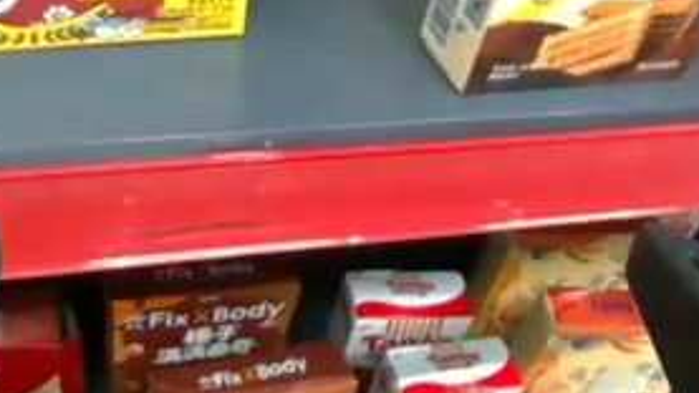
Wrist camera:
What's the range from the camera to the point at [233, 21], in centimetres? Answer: About 38.1 centimetres.
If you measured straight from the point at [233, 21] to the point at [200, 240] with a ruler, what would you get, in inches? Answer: ~4.2 inches
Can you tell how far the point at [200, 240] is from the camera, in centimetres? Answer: I'd estimate 33.9 centimetres.
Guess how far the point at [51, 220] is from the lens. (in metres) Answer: Maybe 0.307 metres.
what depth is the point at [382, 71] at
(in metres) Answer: Its depth is about 0.395 metres.
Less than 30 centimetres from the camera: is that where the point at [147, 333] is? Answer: No.
